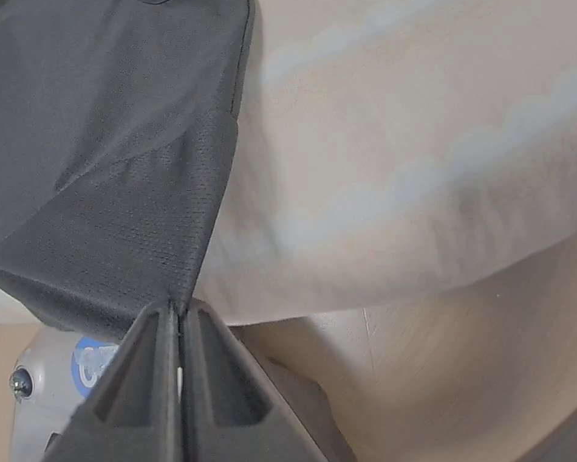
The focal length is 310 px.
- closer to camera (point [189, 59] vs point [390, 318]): point [189, 59]
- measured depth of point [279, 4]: 15.2 centimeters
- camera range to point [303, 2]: 14.9 centimeters
